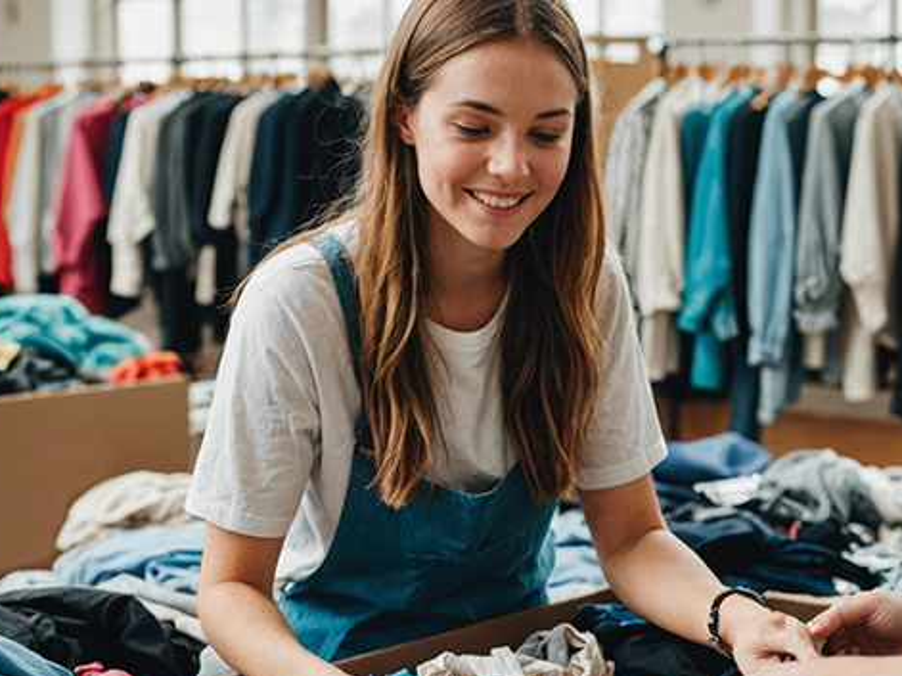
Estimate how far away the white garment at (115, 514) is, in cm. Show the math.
Edge pixels: (64, 520), (189, 488)
Real size ≈ 25.6 cm
Size in the image = √((189 − 64)² + (520 − 488)²) = 129 px
Focal length ≈ 1480 px
Depth = focal length × real size / size in the image = 1480 × 25.6 / 129 = 293.7 cm
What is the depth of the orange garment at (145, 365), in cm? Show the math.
Edge pixels: (108, 373), (181, 361)
Real size ≈ 17.1 cm
Size in the image = √((181 − 108)² + (373 − 361)²) = 74 px
Depth = focal length × real size / size in the image = 1480 × 17.1 / 74 = 342.0 cm
